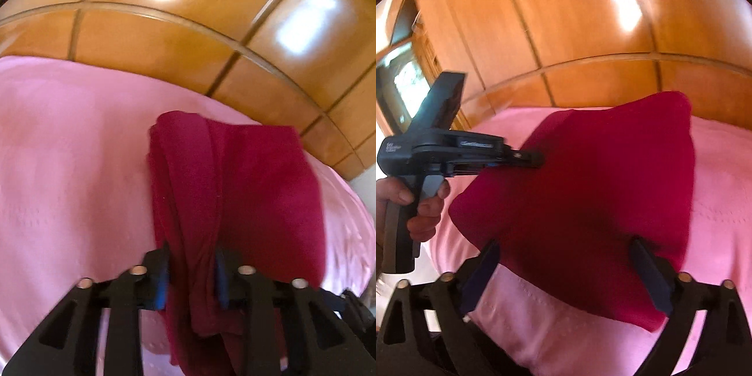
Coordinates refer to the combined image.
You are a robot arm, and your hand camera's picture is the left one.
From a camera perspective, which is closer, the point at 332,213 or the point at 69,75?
the point at 69,75

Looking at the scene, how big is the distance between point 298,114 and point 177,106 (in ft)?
1.324

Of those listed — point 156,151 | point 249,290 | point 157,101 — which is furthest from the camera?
point 157,101

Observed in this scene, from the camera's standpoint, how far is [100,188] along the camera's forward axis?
16.7 centimetres

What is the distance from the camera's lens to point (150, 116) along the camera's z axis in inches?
10.38

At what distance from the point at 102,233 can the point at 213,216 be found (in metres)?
0.101

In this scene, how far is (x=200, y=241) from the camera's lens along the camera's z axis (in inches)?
4.94

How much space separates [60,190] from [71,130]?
88mm

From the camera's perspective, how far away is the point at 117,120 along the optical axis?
0.746 feet

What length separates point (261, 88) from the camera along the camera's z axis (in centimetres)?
38.8

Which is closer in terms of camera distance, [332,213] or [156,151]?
[156,151]

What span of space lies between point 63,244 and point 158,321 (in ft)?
0.352

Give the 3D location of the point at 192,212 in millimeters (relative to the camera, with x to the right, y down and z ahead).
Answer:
(4, 18, 132)

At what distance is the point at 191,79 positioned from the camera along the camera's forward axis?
0.375 meters

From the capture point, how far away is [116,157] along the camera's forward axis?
0.195m

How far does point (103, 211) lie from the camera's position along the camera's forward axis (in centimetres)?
15.7

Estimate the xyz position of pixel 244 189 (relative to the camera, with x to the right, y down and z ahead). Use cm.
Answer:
(6.0, 0.2, 18.5)
